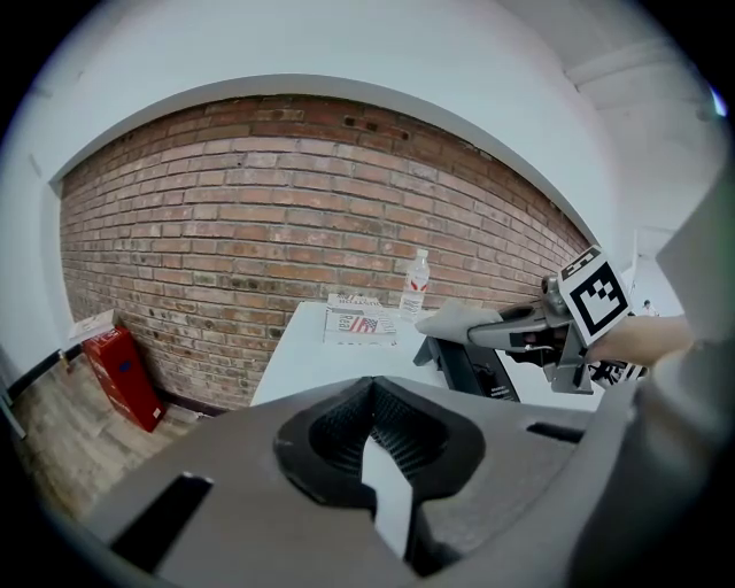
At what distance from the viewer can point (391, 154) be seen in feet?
1.615

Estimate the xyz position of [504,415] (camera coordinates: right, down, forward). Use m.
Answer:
(0.051, 0.046, 0.047)

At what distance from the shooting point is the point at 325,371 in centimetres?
28.0

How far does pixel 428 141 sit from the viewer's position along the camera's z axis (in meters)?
0.495

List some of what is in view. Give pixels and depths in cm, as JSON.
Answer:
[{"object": "telephone", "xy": [473, 369], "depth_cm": 22.4}, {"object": "cloth", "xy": [459, 319], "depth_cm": 23.2}]

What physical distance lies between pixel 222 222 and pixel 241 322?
0.360 metres

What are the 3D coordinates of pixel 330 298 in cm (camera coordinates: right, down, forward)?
(-12.4, 1.6, 54.5)

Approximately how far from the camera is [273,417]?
0.053 m

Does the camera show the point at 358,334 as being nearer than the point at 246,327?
Yes

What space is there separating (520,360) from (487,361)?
0.178 feet

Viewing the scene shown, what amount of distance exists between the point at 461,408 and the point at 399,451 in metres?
0.044

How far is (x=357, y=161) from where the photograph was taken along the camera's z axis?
48.3cm

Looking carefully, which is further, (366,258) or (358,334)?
(366,258)

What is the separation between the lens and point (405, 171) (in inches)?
20.38

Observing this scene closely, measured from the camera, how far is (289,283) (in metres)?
0.554

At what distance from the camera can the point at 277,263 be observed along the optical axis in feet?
1.731

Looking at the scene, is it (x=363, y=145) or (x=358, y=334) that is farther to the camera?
(x=363, y=145)

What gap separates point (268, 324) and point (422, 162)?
2.642 feet
